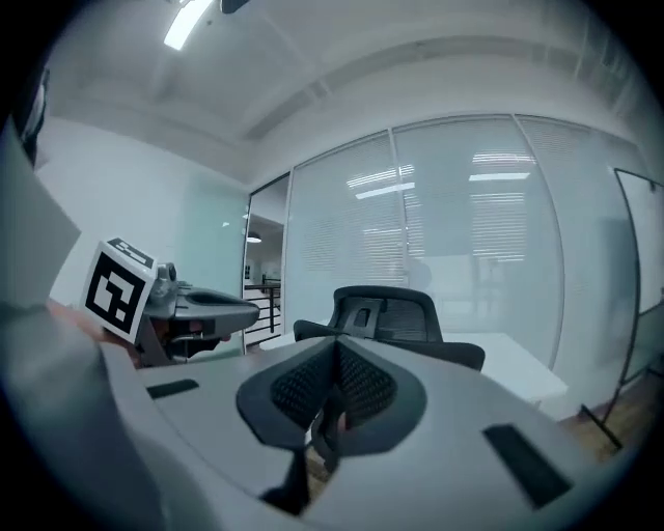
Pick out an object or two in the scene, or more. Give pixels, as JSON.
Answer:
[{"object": "chair", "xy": [388, 310]}]

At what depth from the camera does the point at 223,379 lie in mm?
50
